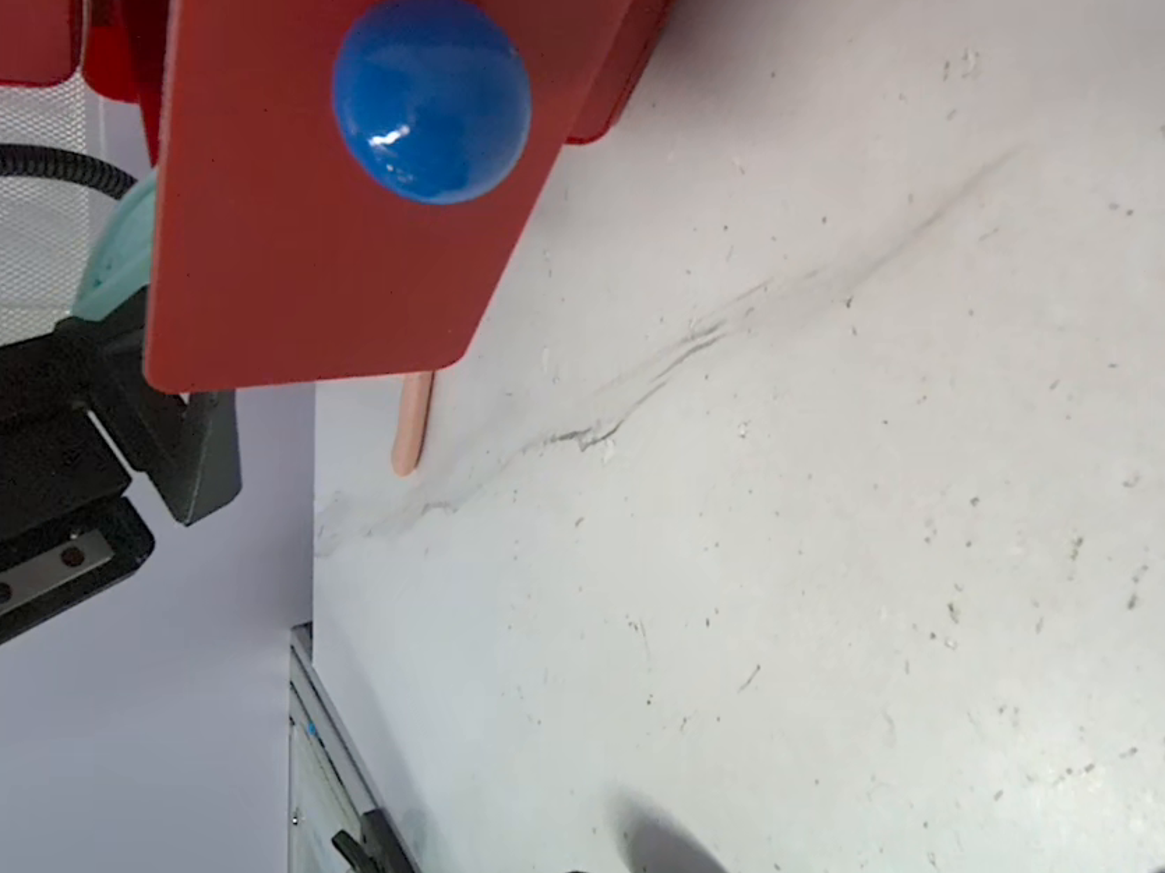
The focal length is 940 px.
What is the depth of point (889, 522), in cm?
22.6
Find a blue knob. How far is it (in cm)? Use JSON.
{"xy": [427, 82], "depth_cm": 14.9}
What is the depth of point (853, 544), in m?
0.236
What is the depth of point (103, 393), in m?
0.274
